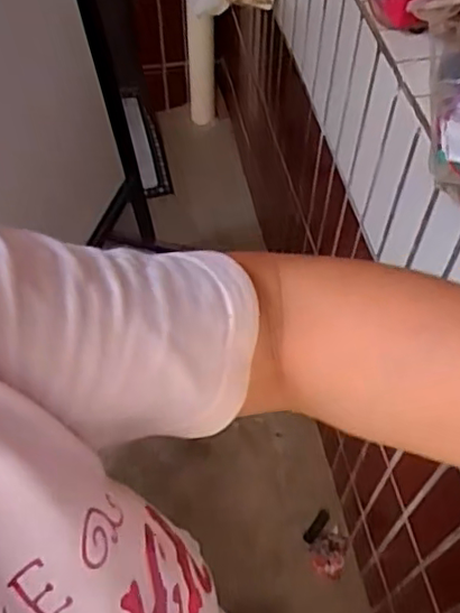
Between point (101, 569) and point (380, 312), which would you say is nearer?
point (101, 569)

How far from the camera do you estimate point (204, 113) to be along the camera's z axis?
1917 mm

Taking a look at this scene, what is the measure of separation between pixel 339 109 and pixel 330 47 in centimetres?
9.3

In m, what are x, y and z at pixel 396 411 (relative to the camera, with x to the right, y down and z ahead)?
(0.076, 0.048, 0.292)

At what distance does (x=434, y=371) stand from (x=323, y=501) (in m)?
1.122

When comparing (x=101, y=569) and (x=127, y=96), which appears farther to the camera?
(x=127, y=96)

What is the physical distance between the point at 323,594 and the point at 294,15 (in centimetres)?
107.0

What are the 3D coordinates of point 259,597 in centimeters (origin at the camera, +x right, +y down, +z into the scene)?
(5.8, 55.2, 125.7)

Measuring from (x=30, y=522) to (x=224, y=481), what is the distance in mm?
1227

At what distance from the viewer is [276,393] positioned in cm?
34.9

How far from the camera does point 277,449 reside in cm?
142.8

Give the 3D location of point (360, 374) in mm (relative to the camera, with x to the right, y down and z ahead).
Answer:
(61, 32, 303)

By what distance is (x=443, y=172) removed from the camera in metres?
0.550

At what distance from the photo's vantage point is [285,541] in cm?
130.1

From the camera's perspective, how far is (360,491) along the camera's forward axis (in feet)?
3.884

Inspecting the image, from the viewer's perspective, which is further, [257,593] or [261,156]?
[261,156]

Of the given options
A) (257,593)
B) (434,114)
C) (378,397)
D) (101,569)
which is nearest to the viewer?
(101,569)

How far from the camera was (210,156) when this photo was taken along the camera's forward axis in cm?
199.4

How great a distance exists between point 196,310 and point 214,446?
1219 millimetres

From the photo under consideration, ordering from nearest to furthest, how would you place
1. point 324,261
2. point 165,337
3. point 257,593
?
1. point 165,337
2. point 324,261
3. point 257,593

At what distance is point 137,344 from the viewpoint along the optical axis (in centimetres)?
26.2

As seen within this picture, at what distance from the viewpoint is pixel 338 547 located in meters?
1.274

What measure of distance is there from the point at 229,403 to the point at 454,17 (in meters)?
0.568
